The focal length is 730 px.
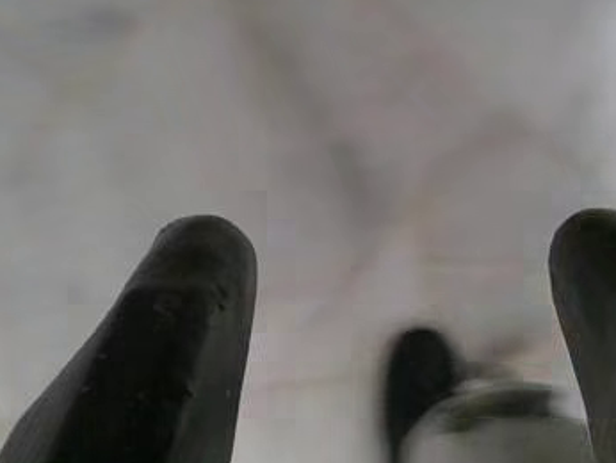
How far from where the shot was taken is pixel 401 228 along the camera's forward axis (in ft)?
2.061

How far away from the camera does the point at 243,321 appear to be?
0.089 meters

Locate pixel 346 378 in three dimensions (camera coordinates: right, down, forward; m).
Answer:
(0.033, 0.124, 0.612)

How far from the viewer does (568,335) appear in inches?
4.07

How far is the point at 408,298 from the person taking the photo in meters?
0.619

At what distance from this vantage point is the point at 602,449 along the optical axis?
0.276ft

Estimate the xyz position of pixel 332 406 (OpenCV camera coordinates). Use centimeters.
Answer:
(2.1, 14.7, 60.9)

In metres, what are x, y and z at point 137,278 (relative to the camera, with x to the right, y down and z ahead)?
(-0.018, 0.005, 0.079)

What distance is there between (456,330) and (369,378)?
8.5cm

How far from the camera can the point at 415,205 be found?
632 mm

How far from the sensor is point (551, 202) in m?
0.633

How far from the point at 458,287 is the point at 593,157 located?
177 mm

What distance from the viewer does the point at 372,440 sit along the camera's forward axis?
1.985 feet

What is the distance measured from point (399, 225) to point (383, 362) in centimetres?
11.8

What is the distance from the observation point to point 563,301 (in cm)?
10.3

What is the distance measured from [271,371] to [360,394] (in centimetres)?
7.7
